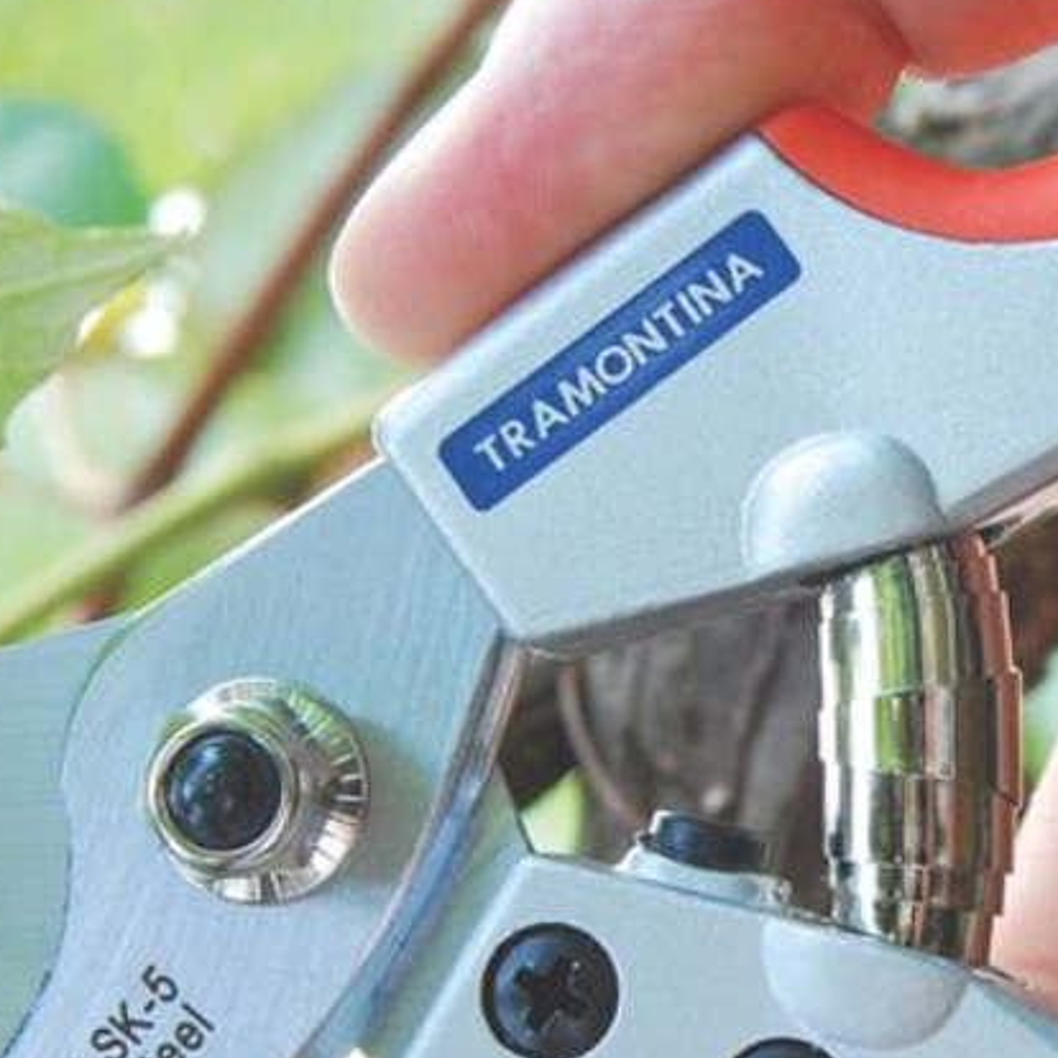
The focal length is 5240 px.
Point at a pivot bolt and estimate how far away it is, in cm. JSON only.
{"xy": [256, 793], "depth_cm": 31.2}
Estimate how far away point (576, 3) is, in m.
0.318
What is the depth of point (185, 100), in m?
0.473
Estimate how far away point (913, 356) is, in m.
0.310
